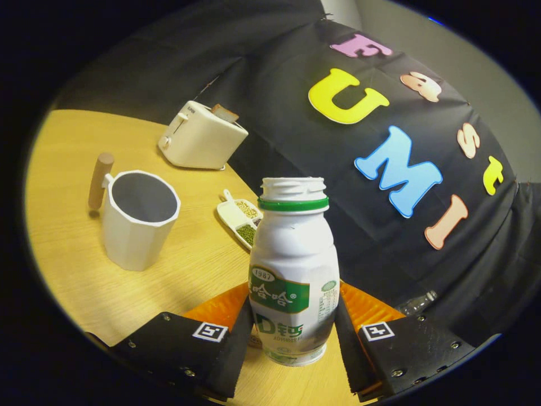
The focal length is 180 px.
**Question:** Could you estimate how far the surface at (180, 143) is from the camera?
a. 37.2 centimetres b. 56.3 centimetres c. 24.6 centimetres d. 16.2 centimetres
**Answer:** a. 37.2 centimetres

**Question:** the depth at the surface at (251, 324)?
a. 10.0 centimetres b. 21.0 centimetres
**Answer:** a. 10.0 centimetres

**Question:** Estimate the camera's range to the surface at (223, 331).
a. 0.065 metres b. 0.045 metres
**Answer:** a. 0.065 metres

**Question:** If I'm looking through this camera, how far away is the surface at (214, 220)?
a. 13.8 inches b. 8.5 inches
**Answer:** a. 13.8 inches

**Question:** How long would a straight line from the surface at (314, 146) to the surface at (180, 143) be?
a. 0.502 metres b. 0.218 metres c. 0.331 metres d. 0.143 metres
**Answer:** a. 0.502 metres

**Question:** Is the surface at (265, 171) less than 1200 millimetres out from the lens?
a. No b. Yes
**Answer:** b. Yes

